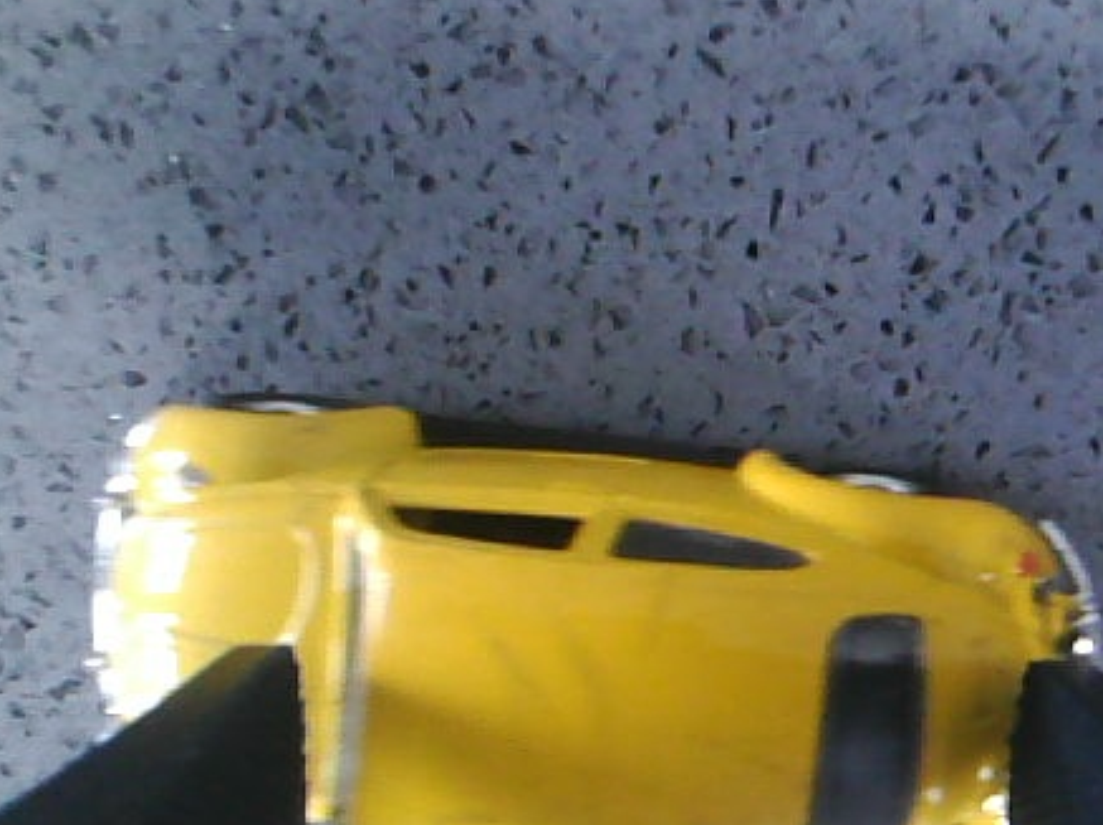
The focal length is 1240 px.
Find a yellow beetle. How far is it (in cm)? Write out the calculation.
Position in the image: (622, 684)
Opposite edges: (95, 613), (1009, 725)
Size in the image = sqrt((1009 - 95)^2 + (725 - 613)^2) = 921 px
Actual size: about 9.0 cm
Depth = focal length * actual size / size in the image = 1240 * 9.0 / 921 = 12.1 cm
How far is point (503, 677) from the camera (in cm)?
11.2
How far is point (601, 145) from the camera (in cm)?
14.4
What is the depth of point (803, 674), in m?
0.110
